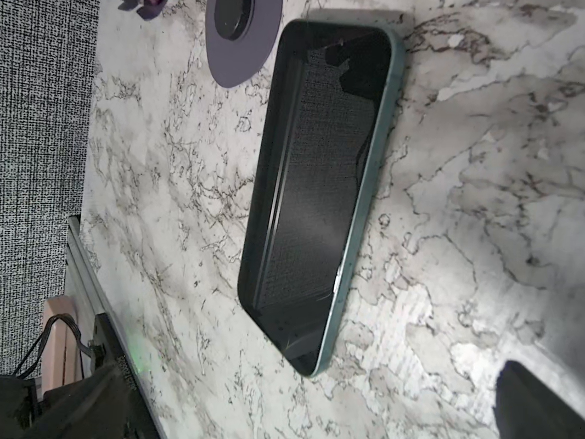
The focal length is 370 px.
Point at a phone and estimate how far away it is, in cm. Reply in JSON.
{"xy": [338, 63], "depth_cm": 15.0}
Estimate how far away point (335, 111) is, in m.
0.153
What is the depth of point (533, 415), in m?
0.079
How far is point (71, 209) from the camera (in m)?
0.583
